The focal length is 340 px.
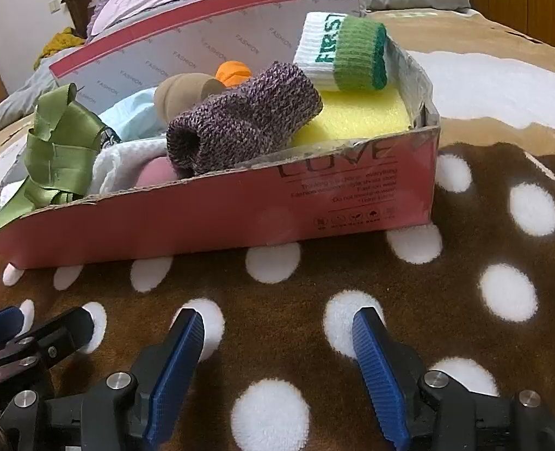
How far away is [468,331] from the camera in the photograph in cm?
10.3

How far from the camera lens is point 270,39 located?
0.758 feet

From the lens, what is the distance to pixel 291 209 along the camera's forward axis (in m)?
0.14

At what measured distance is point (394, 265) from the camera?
0.437 ft

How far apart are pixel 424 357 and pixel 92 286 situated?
16.7 centimetres

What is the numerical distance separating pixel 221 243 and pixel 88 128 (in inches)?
3.76

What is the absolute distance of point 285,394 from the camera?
105 millimetres

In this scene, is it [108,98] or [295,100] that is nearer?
[295,100]

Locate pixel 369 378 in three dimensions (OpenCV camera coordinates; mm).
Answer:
(28, 46, 91)

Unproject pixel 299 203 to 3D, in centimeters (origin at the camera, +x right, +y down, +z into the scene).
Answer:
(0.9, -0.9, 13.4)

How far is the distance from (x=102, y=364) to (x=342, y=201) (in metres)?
0.13

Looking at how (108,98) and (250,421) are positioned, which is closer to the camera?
(250,421)

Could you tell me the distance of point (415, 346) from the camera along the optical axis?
0.347 feet

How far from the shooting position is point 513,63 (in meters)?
0.30

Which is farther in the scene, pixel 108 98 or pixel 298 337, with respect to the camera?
pixel 108 98

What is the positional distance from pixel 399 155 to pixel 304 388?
3.54 inches

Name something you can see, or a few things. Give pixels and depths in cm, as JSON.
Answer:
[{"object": "pink cardboard box", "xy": [224, 211], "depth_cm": 13.8}, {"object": "yellow sponge", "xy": [355, 116], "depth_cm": 17.1}, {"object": "purple knit sock", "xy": [241, 119], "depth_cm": 13.4}, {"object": "white-and-green rolled sock", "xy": [344, 51], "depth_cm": 16.2}, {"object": "green ribbon", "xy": [59, 146], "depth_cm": 14.8}]

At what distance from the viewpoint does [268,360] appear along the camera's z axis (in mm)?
116
